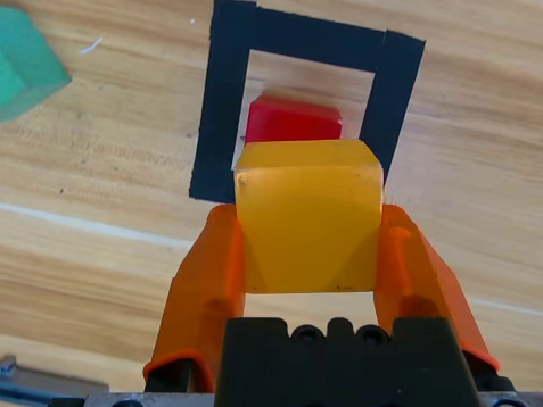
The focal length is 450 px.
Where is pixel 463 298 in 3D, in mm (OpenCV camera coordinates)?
(45, 22, 102)

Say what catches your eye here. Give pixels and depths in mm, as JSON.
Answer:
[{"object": "yellow cube", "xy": [309, 212], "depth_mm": 126}, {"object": "black tape square", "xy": [222, 97], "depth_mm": 226}, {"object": "red cube", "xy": [291, 121], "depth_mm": 187}]

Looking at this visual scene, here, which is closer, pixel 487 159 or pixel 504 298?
pixel 487 159

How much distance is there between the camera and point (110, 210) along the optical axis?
0.833 feet

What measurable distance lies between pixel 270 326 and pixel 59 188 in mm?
210

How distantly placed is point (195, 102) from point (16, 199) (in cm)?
12.0

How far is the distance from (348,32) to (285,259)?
0.428 feet

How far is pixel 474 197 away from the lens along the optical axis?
232 mm

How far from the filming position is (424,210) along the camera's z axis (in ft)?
0.780

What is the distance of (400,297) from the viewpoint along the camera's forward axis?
10.4cm

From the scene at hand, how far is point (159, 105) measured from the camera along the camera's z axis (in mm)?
231

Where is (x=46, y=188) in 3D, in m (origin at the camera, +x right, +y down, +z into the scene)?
(-0.126, -0.009, 0.253)

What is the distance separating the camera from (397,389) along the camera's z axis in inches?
2.70

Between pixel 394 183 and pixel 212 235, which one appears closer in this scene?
pixel 212 235

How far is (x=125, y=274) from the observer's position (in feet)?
0.876

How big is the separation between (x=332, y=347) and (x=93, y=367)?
26.3cm

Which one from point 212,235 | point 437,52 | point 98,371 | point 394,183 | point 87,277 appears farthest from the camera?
point 98,371

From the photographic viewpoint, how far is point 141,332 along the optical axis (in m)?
0.281
